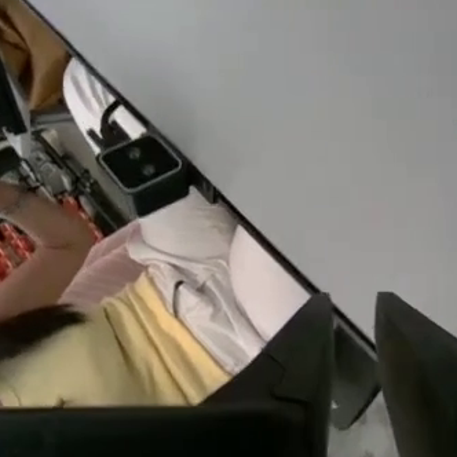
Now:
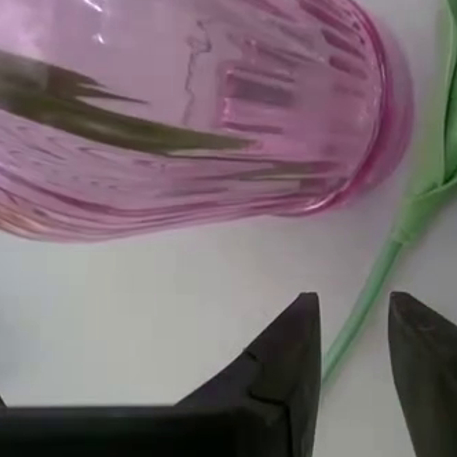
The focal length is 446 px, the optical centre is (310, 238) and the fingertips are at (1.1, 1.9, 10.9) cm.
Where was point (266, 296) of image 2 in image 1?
out of view
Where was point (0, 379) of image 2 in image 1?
[220, 180]
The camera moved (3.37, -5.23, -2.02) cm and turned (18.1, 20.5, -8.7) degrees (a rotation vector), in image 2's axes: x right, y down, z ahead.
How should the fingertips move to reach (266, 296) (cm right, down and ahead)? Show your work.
In image 1: out of view, so can't triangulate
Depth ≈ 15.7 cm
Right of the camera = (x − centre x) × depth ÷ focal length = (266 − 310) × 15.7 ÷ 446 = -1.5 cm
Down from the camera = (y − centre y) × depth ÷ focal length = (296 − 238) × 15.7 ÷ 446 = 2.0 cm
From the fingertips = (right, down, depth) − fingertips = (-1.5, 2.0, 15.7) − (1.1, 1.9, 10.9) = (-2.6, 0.1, 4.8) cm
Is that point where the fingertips would close? no
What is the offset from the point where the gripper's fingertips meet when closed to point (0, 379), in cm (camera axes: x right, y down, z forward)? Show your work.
In image 1: (220, 180)
Lens distortion: small
With the camera's turn undone = (220, 180) rotated by (-18.1, -20.5, 8.7) degrees = (31, 296)
Parallax in y = 296 − 379 = -83 px
Pixels from centre = 296 − 238 = 58 px
Depth = (focal length × move down − pixels from centre × move ahead) ÷ parallax = (446 × (-5.23) − 58 × (-2.02)) ÷ (-83) = (-2332.58 − (-117.16)) ÷ (-83) = -2215.42 ÷ (-83) = 26.7 cm
Right of the camera ≈ -18.9 cm
Down from the camera ≈ 8.5 cm
From the fingertips = (right, down, depth) − fingertips = (-18.9, 8.5, 26.7) − (1.1, 1.9, 10.9) = (-20.0, 6.6, 15.8) cm
Is that point where the fingertips would close? no
